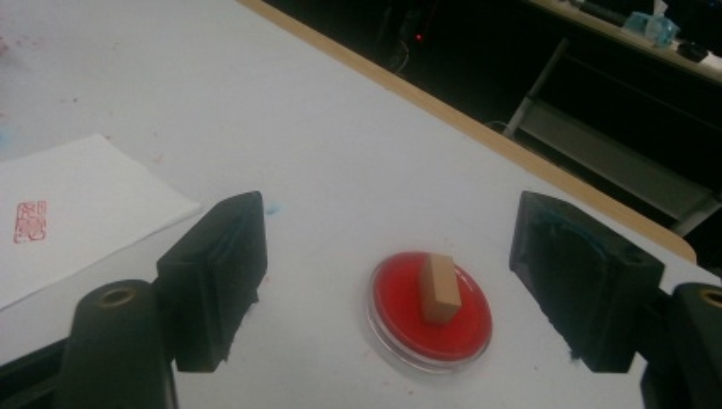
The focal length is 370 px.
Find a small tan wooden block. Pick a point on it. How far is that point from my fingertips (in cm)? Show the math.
Where the fingertips would meet: pixel (389, 225), depth ≈ 11.2 cm
Small tan wooden block: pixel (436, 276), depth ≈ 21.0 cm
Forward = object depth − fingertip depth = 21.0 − 11.2 = 9.8 cm
Right of the fingertips ≈ 3.4 cm
Down from the fingertips ≈ 3.5 cm
Distance = √(forward² + right² + down²) = √(9.8² + 3.4² + 3.5²) = 10.9 cm
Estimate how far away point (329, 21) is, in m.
1.755
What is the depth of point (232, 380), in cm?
17.8
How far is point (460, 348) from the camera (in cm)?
20.7
